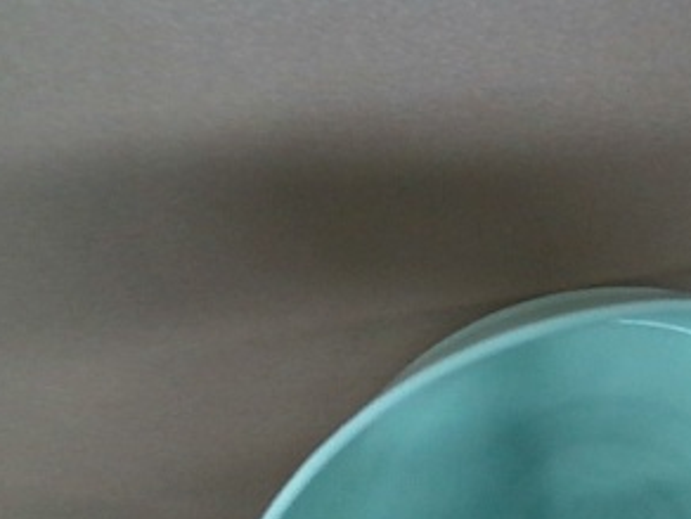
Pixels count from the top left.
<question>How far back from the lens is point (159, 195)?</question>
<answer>Somewhere near 151 mm.</answer>
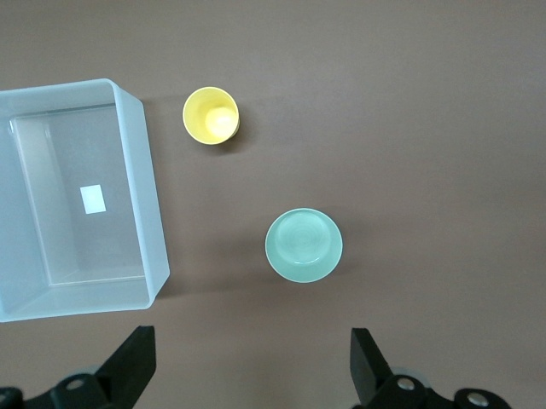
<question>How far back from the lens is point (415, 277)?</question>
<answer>Somewhere near 575 mm.</answer>
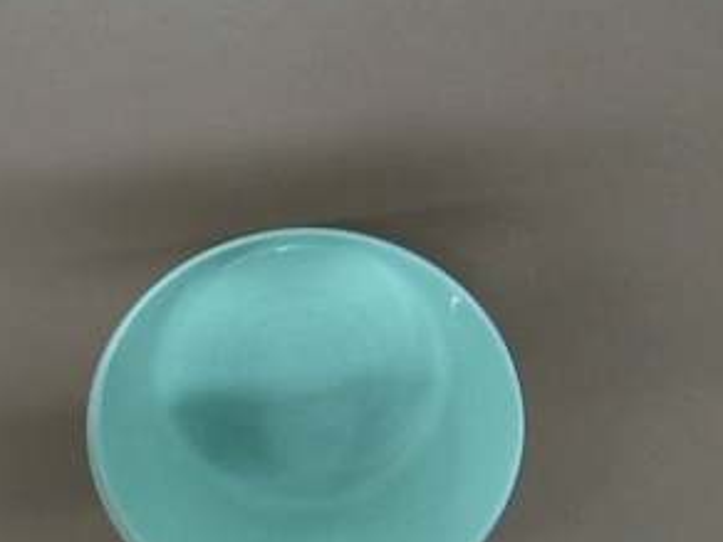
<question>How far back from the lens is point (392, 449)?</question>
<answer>Somewhere near 332 mm.</answer>
